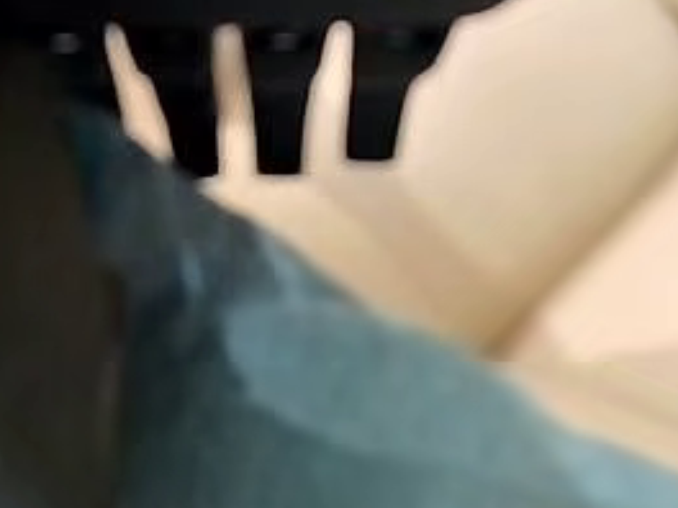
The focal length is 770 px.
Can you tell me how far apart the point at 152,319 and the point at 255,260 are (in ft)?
0.083

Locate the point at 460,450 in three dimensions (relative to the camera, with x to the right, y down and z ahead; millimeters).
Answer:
(25, 41, 170)

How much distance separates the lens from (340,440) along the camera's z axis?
15.5 cm

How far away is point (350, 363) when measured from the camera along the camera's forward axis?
16.1 cm

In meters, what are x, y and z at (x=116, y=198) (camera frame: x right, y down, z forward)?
(-0.038, -0.009, 0.128)

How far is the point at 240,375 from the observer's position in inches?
5.79

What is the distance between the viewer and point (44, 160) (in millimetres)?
90

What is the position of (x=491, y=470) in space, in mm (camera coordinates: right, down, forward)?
(32, 45, 172)

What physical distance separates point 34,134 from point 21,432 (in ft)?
0.117

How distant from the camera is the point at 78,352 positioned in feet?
0.338

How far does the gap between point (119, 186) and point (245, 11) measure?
0.056 m

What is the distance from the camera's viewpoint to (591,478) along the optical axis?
0.189 m

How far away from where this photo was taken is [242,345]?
0.487ft

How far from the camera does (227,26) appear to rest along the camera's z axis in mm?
85

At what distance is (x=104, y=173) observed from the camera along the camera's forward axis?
123mm

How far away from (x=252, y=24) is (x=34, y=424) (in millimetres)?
55
